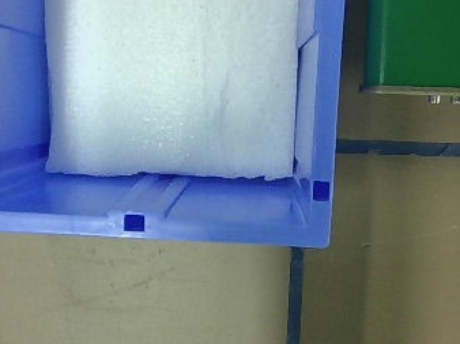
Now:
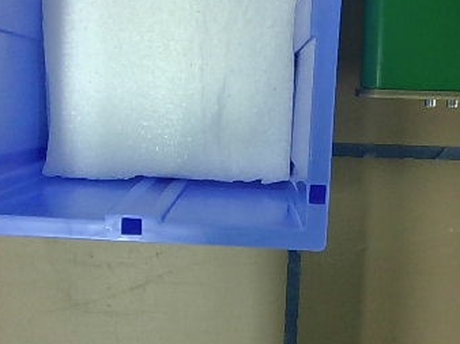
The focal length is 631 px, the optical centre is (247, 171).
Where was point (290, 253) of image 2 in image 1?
[293, 250]
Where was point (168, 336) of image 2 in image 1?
[170, 333]
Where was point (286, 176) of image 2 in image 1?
[289, 172]
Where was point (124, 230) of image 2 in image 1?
[127, 227]
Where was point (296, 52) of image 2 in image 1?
[299, 48]
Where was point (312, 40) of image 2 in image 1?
[316, 35]
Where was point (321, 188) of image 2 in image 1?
[325, 184]
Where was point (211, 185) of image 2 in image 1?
[214, 182]
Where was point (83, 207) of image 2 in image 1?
[86, 203]
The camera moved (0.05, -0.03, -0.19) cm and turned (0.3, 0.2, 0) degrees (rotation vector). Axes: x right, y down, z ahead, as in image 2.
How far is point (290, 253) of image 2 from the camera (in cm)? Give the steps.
Same point in image 1: (293, 250)
Lens distortion: small
Corrected for the turn = (293, 250) rotated by (-0.3, -0.2, 0) degrees = (291, 253)
Shift in x = 291 - 290 = 1 px, too small to triangulate
Estimated depth ~ 46.9 cm
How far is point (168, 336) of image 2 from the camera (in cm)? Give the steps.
Same point in image 1: (170, 333)
Lens distortion: small
Corrected for the turn = (170, 333) rotated by (-0.3, -0.2, 0) degrees = (168, 337)
Shift in y = 337 - 336 = 1 px, too small to triangulate
Estimated depth ~ 47.7 cm
